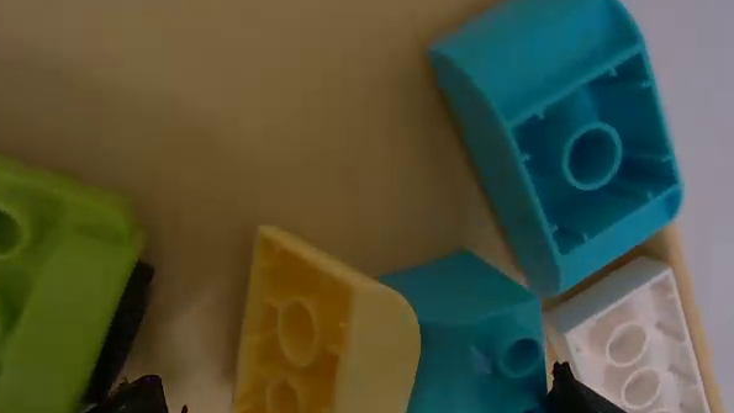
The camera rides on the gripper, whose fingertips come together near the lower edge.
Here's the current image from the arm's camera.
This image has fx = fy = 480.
How far to the side of the end effector does the teal block at (475, 354) lie, in m?
Answer:
0.023 m to the right to line up with the teal block at (475, 354).
What is the depth value of the teal block at (475, 354), in m?
Answer:
I'd estimate 0.089 m.
lateral/vertical alignment correction for the yellow sloped block at (327, 385)
(Unit: m)
Answer:
Just 0.004 m to the left and 0.014 m up.
